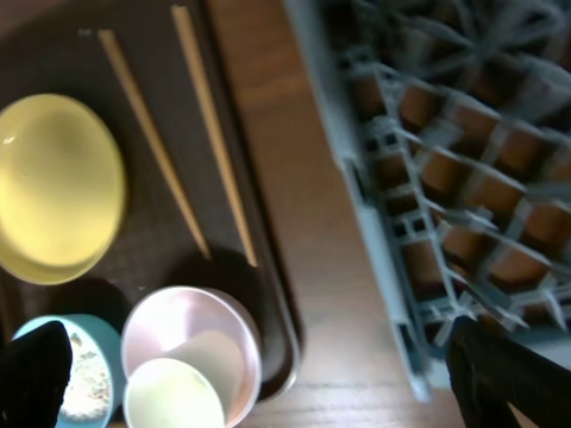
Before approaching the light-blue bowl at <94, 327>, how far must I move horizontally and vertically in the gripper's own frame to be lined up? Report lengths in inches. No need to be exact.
6 in left, 7 in down

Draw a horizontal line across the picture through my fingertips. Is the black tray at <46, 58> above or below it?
Above

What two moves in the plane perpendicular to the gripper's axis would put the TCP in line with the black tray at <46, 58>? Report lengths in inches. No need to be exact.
8 in left, 2 in up

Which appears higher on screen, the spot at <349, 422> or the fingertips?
The fingertips

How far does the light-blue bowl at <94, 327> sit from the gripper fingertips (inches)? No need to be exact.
About 12 in

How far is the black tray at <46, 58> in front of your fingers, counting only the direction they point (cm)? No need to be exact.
About 35 cm

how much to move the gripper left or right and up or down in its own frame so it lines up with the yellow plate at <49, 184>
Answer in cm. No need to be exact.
21 cm left, 7 cm down

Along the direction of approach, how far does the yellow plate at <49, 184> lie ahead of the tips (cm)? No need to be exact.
About 30 cm

